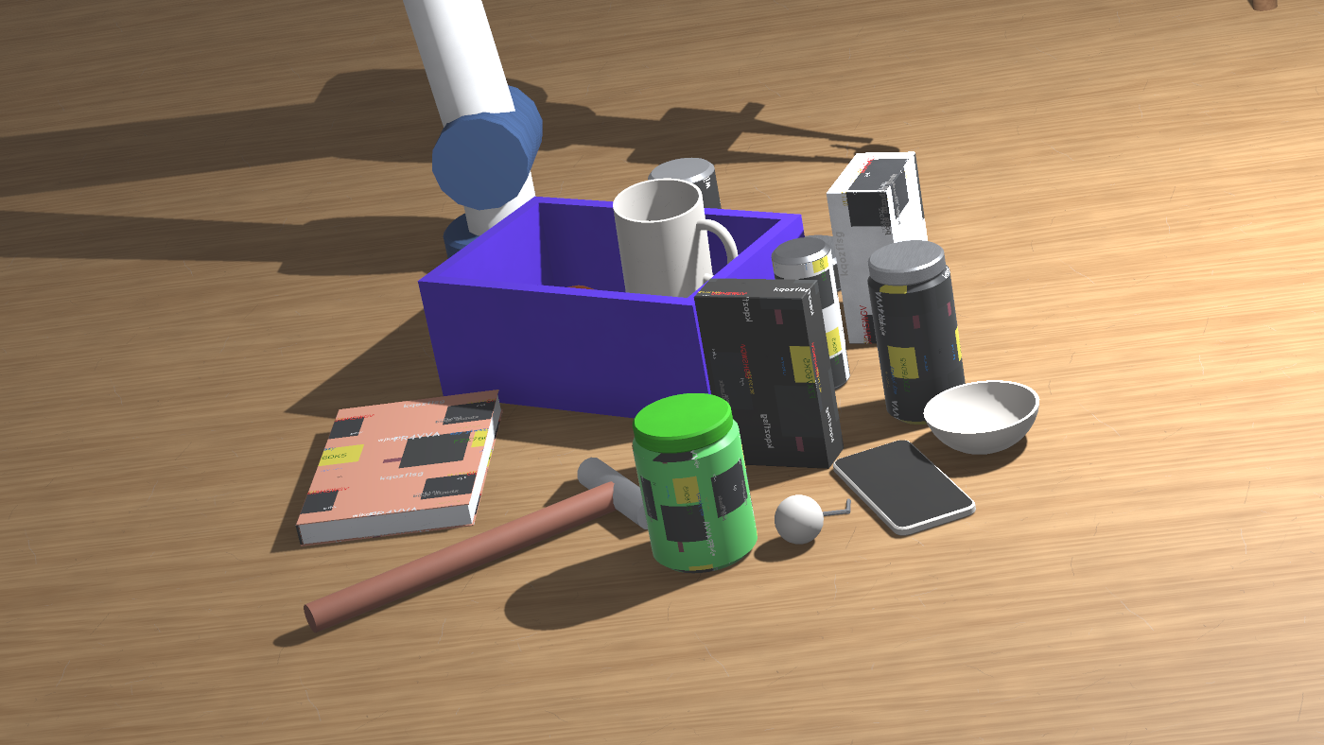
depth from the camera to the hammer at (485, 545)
2.35 m or so.
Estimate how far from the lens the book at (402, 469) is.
It's 2.50 m away.
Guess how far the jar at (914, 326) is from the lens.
I'd estimate 2.41 m.
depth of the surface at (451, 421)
Depth: 2.58 m.
